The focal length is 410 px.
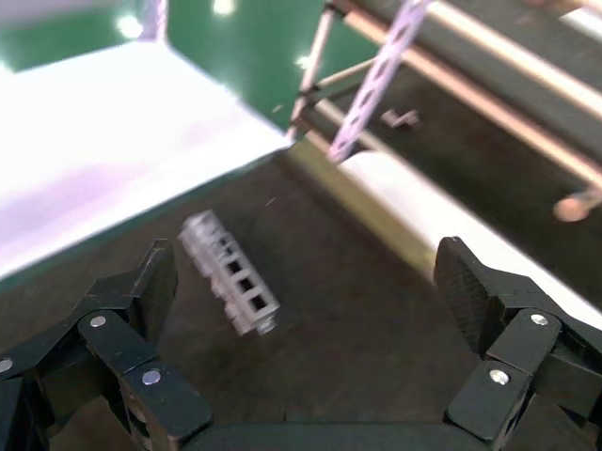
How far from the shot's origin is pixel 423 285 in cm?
47.4

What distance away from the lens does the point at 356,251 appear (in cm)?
48.3

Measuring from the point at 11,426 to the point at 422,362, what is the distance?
0.40 meters

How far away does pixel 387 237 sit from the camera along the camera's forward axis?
0.50 metres

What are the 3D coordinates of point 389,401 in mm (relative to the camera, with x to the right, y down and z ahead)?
(84, 167, 388)

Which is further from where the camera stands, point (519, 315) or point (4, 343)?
point (4, 343)

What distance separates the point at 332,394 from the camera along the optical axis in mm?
379

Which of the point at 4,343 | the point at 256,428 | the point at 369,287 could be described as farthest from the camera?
the point at 369,287

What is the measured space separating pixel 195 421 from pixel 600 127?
3.199ft

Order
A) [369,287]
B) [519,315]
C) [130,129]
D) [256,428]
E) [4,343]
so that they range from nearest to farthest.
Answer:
[256,428], [519,315], [4,343], [369,287], [130,129]

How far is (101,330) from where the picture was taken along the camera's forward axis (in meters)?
0.10

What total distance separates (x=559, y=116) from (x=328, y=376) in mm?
720

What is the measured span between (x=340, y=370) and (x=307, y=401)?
4.5 centimetres

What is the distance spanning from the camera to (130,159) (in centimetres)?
63.4

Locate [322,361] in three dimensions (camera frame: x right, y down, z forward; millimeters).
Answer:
(20, 132, 395)

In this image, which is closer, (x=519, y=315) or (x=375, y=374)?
(x=519, y=315)

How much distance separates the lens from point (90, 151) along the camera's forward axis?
2.014 ft

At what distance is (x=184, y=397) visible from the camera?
78mm

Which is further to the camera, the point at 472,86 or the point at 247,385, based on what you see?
the point at 472,86

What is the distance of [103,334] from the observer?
96mm

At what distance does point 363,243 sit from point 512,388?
41.0 centimetres

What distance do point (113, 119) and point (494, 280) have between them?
0.68 metres

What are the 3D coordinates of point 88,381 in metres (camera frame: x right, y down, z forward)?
(-0.053, 0.039, 0.099)
